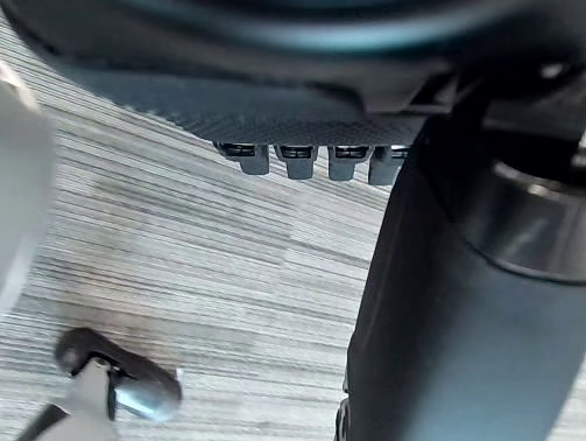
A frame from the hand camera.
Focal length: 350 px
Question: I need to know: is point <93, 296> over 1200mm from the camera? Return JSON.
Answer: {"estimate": false}

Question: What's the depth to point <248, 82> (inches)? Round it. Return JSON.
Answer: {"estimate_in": 2}

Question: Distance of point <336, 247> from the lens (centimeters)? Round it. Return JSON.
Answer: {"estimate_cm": 66}

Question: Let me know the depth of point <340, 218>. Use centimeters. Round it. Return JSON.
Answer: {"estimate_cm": 66}

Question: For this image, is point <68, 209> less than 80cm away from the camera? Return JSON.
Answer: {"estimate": true}

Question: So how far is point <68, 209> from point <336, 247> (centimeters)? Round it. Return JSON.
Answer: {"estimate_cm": 42}

